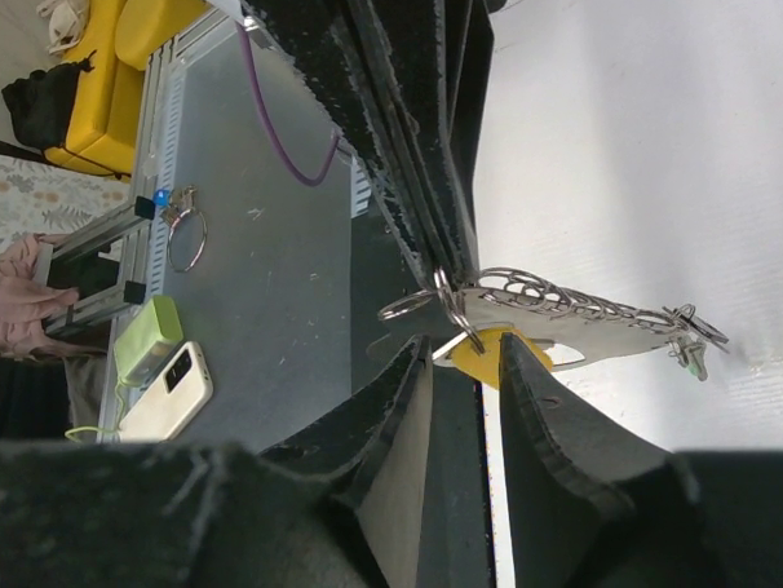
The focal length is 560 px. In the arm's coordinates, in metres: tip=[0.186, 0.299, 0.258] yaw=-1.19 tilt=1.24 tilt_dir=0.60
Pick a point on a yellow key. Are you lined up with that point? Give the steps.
Yellow key: pixel (486, 359)
Going straight down, the gripper lands at: (678, 405)
Gap right in the image ≈ -0.008 m
Gap up in the image ≈ 0.001 m
Image right, in the arm's axes = (cos(yaw), sin(yaw)) = (cos(-1.19), sin(-1.19)) = (0.372, -0.928)
Image up, in the arm's axes = (-sin(yaw), cos(yaw)) = (0.928, 0.372)
Move = gap right * image right + gap up * image up = -0.008 * (0.372, -0.928) + 0.001 * (0.928, 0.372) = (-0.002, 0.008) m
Target = tip + move = (0.186, 0.299) + (-0.002, 0.008) = (0.184, 0.307) m
Length of the move = sqrt((-0.002)^2 + 0.008^2) = 0.008 m
Lined up (within 0.02 m)? 0.008 < 0.02, so yes
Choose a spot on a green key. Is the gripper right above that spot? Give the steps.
Green key: pixel (694, 367)
Going straight down, the gripper lands at: (678, 405)
Gap right in the image ≈ 0.014 m
Gap up in the image ≈ 0.022 m
Image right, in the arm's axes = (cos(yaw), sin(yaw)) = (cos(-1.19), sin(-1.19)) = (0.372, -0.928)
Image up, in the arm's axes = (-sin(yaw), cos(yaw)) = (0.928, 0.372)
Move = gap right * image right + gap up * image up = 0.014 * (0.372, -0.928) + 0.022 * (0.928, 0.372) = (0.026, -0.005) m
Target = tip + move = (0.186, 0.299) + (0.026, -0.005) = (0.212, 0.294) m
Length of the move = sqrt(0.026^2 + (-0.005)^2) = 0.026 m
Lined up (within 0.02 m)? 0.026 >= 0.02, so no
